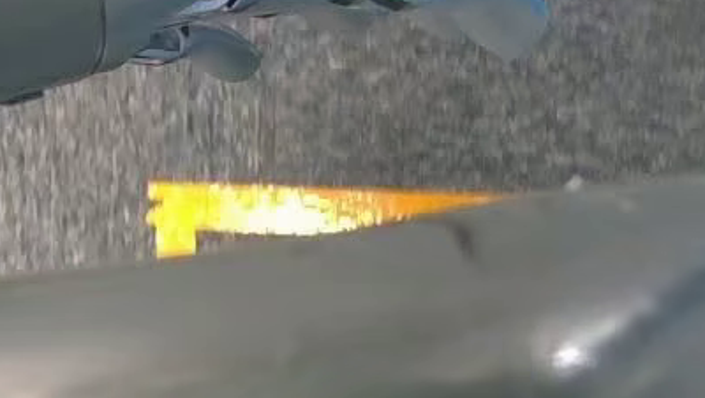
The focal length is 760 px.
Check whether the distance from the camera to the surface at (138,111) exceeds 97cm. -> No
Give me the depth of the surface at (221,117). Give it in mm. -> 543mm
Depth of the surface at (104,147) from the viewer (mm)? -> 574mm
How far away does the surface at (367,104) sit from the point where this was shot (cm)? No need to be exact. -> 51cm
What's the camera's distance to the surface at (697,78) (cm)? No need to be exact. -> 45cm
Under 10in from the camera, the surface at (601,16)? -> No
